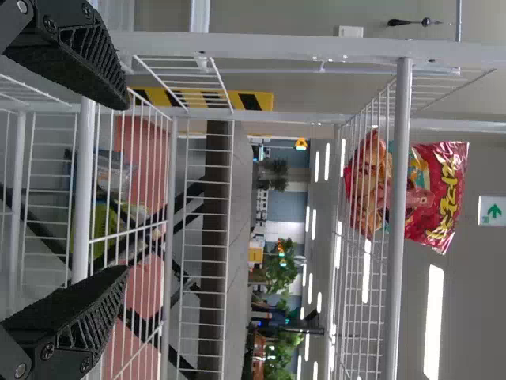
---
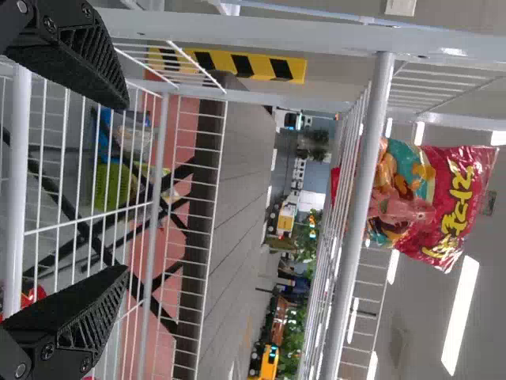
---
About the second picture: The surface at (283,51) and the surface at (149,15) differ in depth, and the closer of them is the surface at (149,15).
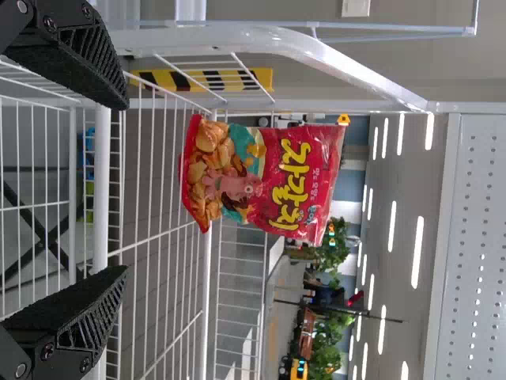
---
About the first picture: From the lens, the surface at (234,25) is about 5.1 ft away.
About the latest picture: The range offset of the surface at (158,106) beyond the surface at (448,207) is 0.3 ft.
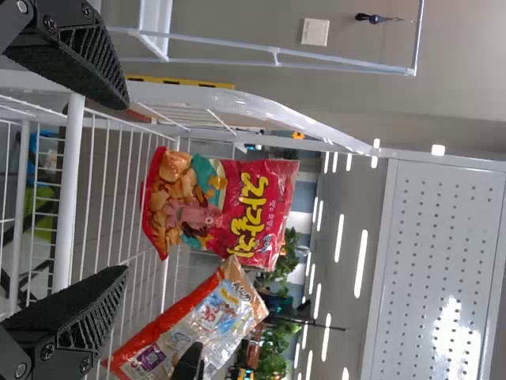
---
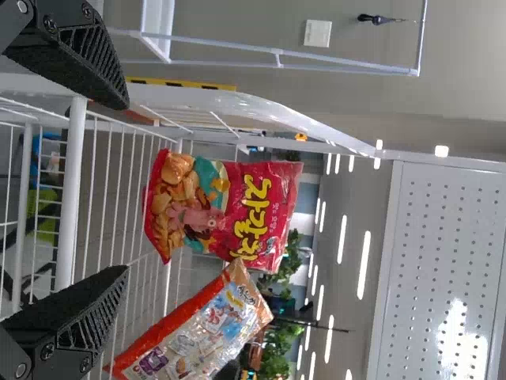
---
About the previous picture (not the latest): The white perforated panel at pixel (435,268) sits 1.6 ft from the camera.
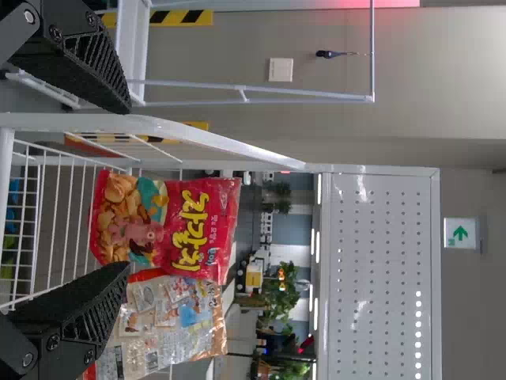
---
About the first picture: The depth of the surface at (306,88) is 4.9 ft.
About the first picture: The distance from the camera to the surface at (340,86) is 4.9 ft.
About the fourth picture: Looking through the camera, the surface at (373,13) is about 4.7 ft away.
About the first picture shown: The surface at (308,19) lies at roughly 5.0 ft from the camera.
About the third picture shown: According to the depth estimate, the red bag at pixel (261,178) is 1.3 ft from the camera.
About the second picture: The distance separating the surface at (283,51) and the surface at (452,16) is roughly 2.3 ft.
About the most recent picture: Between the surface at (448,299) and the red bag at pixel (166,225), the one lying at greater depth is the surface at (448,299).
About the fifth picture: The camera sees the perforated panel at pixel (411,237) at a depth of 1.6 ft.
